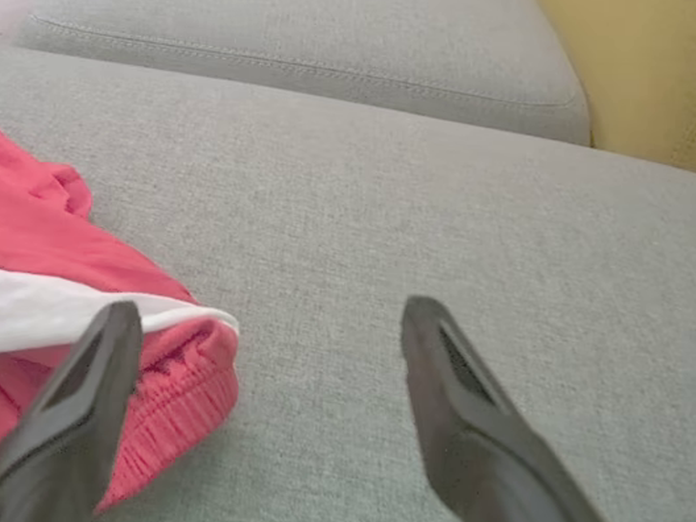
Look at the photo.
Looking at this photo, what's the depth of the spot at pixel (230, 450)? 19.7 centimetres
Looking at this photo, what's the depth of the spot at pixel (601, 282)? 31.1 centimetres
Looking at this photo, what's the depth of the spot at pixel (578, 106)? 62.1 centimetres
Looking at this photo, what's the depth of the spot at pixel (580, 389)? 25.3 centimetres
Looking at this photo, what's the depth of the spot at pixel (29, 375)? 16.8 centimetres
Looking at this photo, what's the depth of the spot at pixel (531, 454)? 7.9 centimetres
